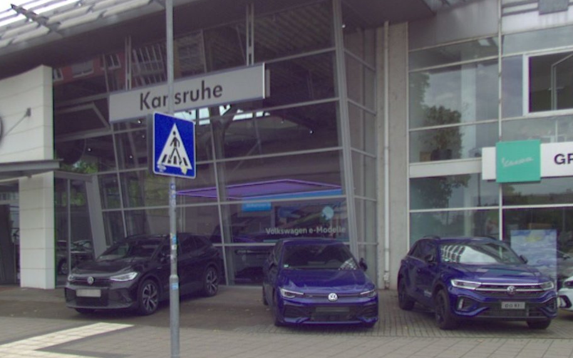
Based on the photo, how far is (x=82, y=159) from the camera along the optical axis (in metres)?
20.7

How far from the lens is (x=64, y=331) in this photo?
1090 cm

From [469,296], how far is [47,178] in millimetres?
11887

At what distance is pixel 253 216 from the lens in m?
36.6

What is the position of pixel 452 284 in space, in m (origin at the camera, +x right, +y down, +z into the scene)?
(2.69, 1.68, 10.36)

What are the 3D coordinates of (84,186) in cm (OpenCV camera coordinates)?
(-610, 19, 1852)

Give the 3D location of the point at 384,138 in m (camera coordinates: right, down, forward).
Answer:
(2.46, -0.98, 16.37)

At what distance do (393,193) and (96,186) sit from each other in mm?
8796

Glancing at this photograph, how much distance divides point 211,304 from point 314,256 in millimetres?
2592

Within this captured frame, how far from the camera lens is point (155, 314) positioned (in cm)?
1257

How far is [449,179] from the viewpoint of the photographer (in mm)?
16382

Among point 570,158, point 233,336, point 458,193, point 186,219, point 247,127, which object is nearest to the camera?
point 233,336

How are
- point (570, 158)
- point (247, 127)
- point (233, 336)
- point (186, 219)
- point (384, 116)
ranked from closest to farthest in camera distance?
point (233, 336) → point (570, 158) → point (384, 116) → point (247, 127) → point (186, 219)

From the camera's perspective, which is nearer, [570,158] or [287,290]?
[287,290]

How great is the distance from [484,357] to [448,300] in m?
2.42

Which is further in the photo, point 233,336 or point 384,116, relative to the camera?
point 384,116

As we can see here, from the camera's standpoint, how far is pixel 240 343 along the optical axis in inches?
360

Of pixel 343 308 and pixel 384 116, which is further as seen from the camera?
pixel 384 116

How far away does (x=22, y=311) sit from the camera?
13.8 meters

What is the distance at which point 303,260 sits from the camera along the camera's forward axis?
13.3m

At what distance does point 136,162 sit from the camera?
805 inches

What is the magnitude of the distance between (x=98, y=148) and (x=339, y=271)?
1217 centimetres

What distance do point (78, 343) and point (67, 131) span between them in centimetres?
1237
